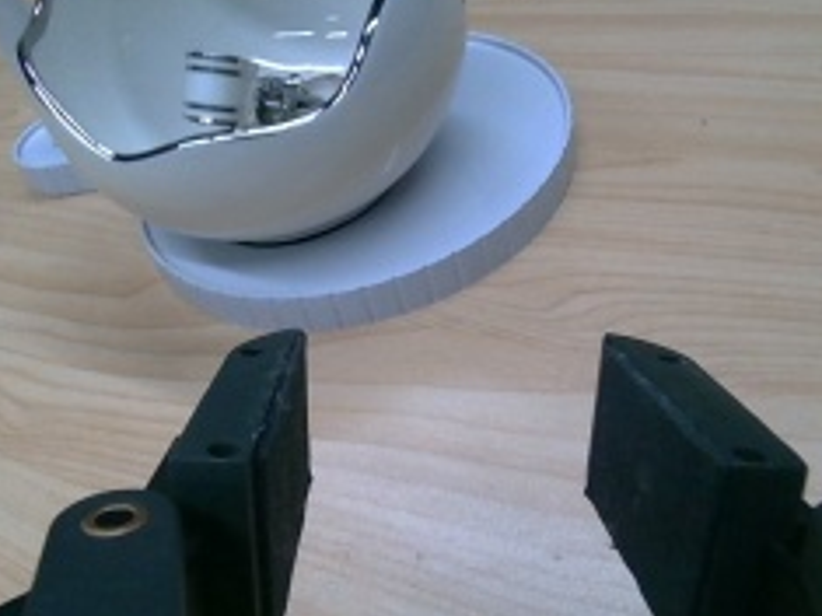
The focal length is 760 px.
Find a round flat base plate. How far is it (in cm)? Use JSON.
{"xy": [473, 173], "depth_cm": 25.9}
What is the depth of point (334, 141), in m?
0.20
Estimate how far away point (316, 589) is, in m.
0.19
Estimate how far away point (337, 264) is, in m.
0.24
